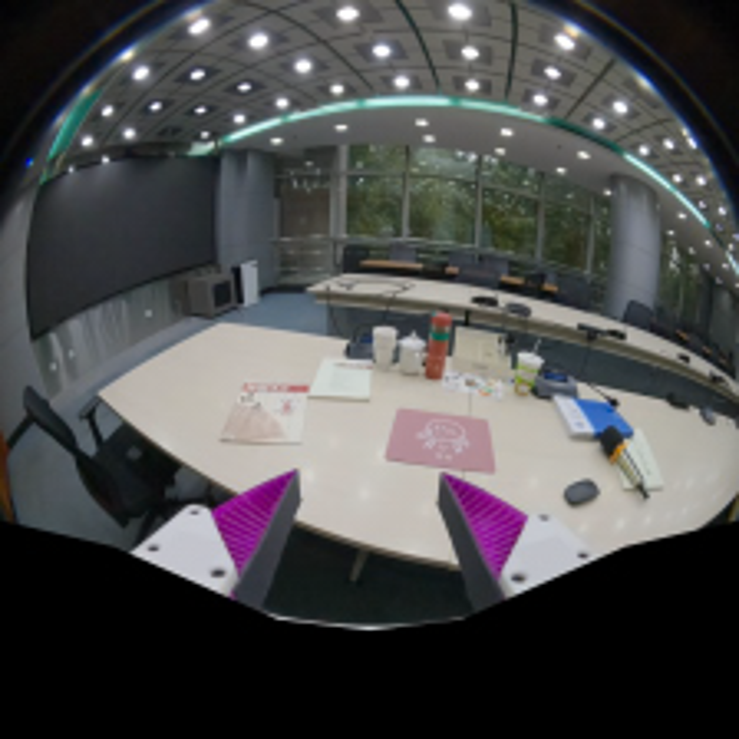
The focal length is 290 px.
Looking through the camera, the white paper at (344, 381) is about 0.92 m away.
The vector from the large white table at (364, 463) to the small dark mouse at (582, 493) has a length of 0.52 m.
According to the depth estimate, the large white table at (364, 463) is 0.62 m from the camera.
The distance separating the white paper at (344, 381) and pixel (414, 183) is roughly 5.10 m.
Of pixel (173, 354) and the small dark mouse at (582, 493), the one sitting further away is pixel (173, 354).
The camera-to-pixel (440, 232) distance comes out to 4.87 m.
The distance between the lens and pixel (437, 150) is 4.09 m.
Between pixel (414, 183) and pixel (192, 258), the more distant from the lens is pixel (414, 183).
